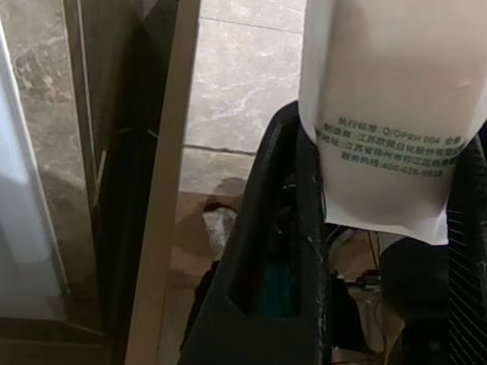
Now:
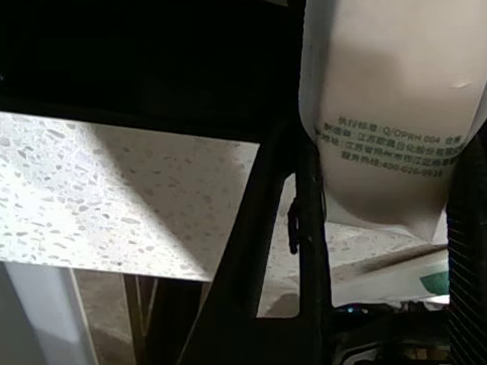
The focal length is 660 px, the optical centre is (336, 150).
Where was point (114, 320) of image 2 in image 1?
[66, 160]
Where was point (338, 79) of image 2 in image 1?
moved
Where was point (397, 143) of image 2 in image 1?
moved
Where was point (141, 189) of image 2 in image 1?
out of view
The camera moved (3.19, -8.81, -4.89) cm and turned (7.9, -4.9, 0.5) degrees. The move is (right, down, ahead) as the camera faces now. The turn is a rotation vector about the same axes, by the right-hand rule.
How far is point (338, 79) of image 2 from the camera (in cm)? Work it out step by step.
In image 1: it moved, so can't triangulate
Depth ≈ 10.5 cm
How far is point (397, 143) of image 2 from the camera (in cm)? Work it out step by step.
In image 1: it moved, so can't triangulate
Depth ≈ 11.2 cm
